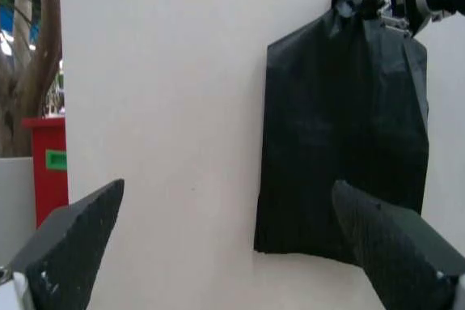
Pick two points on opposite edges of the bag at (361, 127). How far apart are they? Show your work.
Actual span ≈ 29.6 cm
Edge pixels: (264, 121), (426, 132)
Span in the image = √((426 - 264)² + (132 - 121)²) = 162 px
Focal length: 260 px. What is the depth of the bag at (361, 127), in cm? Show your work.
Distance from the camera = focal length · actual span / span in the image = 260 · 29.6 / 162 = 47.5 cm
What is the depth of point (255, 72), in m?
0.53
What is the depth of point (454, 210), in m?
0.58
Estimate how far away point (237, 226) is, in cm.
58.4
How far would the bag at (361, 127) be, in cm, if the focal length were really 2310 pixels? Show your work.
Distance from the camera = focal length · actual span / span in the image = 2310 · 29.6 / 162 = 422.1 cm
